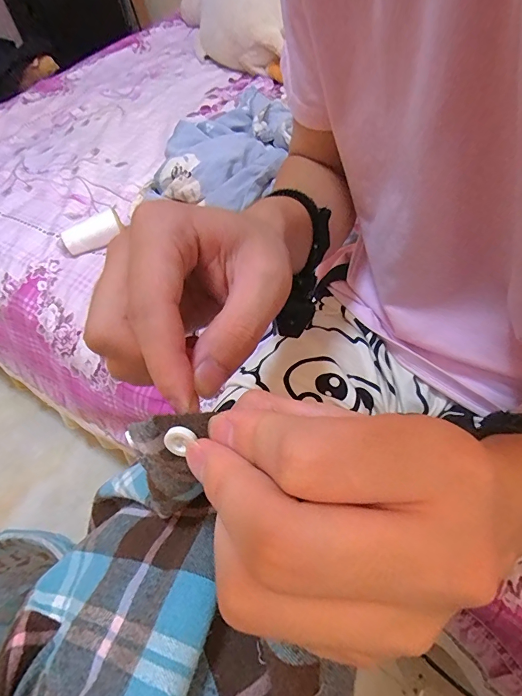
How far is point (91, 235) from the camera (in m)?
0.75
